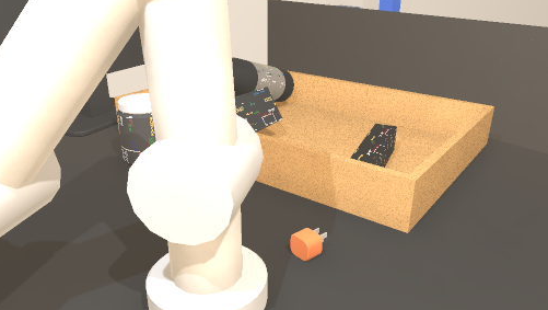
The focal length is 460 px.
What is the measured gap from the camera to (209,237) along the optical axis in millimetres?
376

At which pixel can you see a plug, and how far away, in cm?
[307,243], 51.5 cm

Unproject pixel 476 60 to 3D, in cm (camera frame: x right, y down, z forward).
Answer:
(43.0, -20.0, 96.7)

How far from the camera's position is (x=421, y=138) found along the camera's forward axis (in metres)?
0.894

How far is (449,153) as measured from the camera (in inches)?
25.87

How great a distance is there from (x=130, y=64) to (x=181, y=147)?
0.804 metres

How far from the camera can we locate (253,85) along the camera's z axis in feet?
3.007

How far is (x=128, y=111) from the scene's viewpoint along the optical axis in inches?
28.75

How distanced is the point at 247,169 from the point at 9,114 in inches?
7.26

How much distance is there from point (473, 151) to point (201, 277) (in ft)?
1.876

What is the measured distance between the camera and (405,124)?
37.61 inches

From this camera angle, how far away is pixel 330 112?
3.435ft

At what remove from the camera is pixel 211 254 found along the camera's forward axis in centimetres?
40.7

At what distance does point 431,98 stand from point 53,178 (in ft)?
2.372

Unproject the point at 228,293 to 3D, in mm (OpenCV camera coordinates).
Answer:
(-43, 129, 424)
